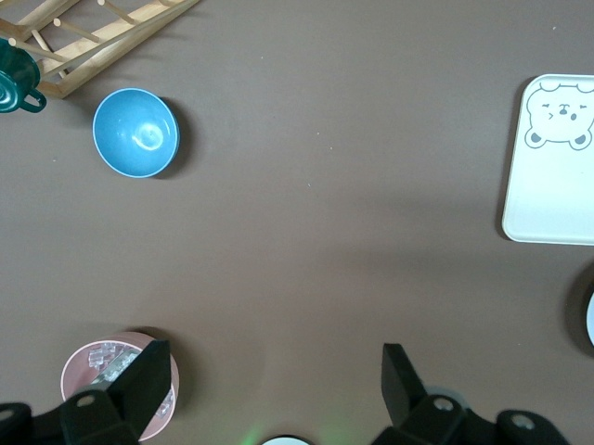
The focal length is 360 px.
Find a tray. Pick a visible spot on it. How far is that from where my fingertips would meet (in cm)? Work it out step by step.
Where the fingertips would meet: pixel (277, 362), depth ≈ 16.4 cm
Tray: pixel (549, 199), depth ≈ 59.5 cm
Forward = object depth - fingertip depth = 59.5 - 16.4 = 43.1 cm
Right of the fingertips ≈ 42.7 cm
Down from the fingertips ≈ -10.7 cm
Straight-line distance = √(forward² + right² + down²) = √(43.1² + 42.7² + (-10.7)²) = 61.6 cm
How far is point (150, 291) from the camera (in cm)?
66.5
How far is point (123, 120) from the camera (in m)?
0.578
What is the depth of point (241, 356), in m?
0.683
